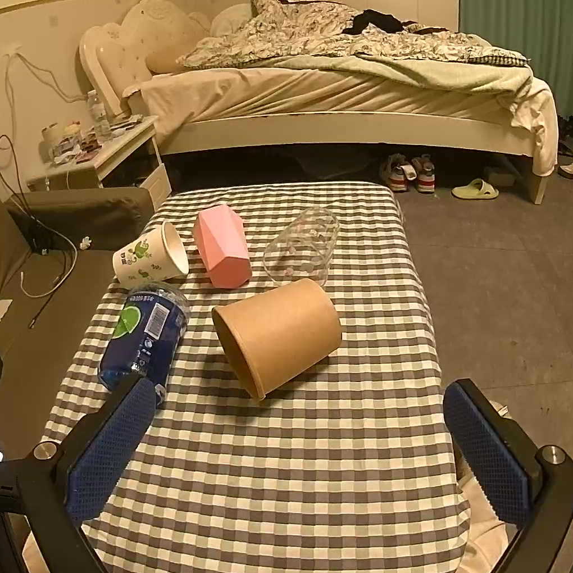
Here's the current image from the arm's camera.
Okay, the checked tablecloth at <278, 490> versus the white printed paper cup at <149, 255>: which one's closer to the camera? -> checked tablecloth
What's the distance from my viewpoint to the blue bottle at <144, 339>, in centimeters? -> 28.1
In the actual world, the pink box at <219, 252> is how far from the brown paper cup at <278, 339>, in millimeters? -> 154
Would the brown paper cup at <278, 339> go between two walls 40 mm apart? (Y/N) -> N
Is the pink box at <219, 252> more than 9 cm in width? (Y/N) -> N
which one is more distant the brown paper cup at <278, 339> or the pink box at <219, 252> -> pink box
